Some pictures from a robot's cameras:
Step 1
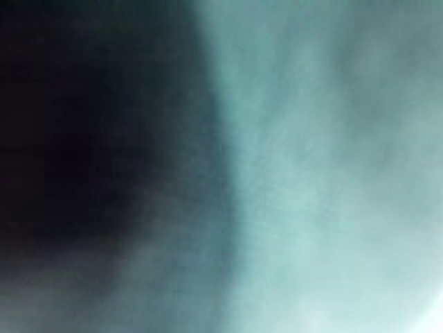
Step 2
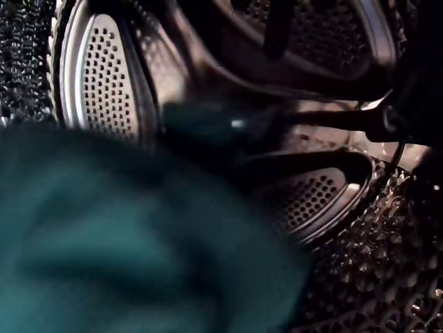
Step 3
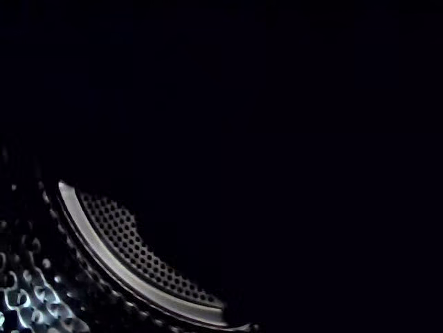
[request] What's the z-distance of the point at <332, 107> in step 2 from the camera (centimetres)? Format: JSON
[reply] {"value_cm": 12.4}
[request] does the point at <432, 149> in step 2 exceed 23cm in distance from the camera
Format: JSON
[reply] {"value": false}
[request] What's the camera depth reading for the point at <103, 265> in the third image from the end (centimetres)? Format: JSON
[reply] {"value_cm": 7.6}
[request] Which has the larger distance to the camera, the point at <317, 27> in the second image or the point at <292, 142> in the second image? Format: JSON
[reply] {"value": "point at <317, 27> in the second image"}
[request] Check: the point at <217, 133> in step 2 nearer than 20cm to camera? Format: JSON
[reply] {"value": true}
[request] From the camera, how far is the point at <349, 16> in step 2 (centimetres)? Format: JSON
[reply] {"value_cm": 9.2}
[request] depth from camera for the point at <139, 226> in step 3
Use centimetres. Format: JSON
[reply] {"value_cm": 13.3}
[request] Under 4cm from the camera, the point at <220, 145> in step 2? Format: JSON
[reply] {"value": false}
